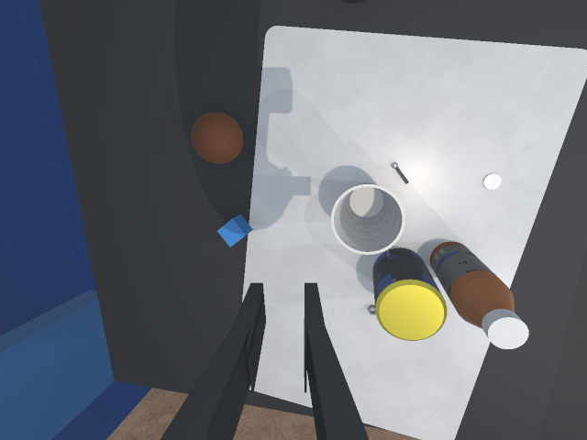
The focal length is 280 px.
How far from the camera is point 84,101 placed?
0.46 m

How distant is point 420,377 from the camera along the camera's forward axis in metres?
0.44

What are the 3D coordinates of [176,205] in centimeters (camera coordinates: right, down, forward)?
(-18.7, -2.3, 46.7)

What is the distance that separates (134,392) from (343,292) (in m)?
1.61

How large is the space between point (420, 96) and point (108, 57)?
448mm

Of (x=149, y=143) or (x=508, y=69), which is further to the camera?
(x=149, y=143)

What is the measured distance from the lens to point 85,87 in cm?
45.5

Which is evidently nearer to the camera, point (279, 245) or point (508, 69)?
point (508, 69)

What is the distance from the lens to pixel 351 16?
345 millimetres

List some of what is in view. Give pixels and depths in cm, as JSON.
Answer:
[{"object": "coin", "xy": [492, 181], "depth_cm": 34.7}, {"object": "bolt", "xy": [400, 172], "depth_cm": 36.7}, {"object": "ball", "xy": [216, 137], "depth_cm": 35.6}, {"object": "can", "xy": [406, 296], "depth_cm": 29.7}, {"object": "block", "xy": [235, 230], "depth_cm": 41.8}, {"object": "bottle", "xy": [478, 294], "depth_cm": 26.0}]

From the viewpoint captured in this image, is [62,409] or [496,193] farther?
[62,409]

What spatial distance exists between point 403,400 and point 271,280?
0.29 metres

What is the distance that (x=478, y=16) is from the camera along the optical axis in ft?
1.03

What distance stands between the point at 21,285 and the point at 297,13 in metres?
1.91

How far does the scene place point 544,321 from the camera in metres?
0.37

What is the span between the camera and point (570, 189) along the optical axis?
332 millimetres

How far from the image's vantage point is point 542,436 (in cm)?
41.3

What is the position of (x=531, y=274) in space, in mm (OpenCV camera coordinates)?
(315, 72, 364)
